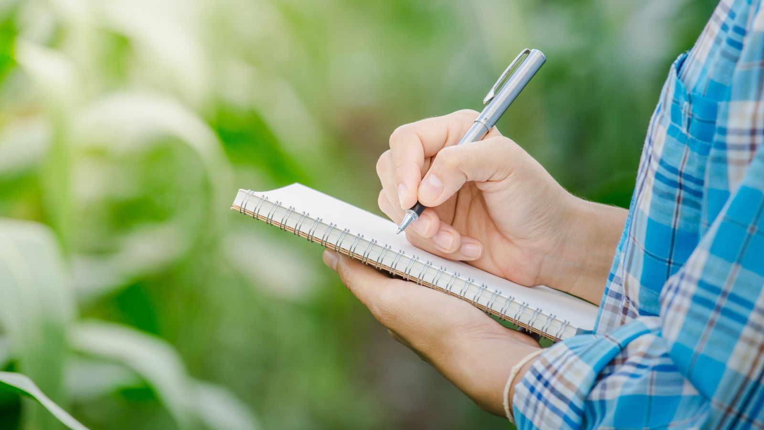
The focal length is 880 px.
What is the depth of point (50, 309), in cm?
52.7
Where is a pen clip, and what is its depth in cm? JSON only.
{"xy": [505, 76], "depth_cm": 51.4}
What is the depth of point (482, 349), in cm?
41.4
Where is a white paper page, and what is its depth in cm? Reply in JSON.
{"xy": [399, 241], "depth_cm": 50.4}
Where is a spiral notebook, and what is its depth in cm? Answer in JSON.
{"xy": [415, 260], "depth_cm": 46.0}
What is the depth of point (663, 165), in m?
0.367
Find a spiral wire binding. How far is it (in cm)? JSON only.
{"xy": [397, 261], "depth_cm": 46.0}
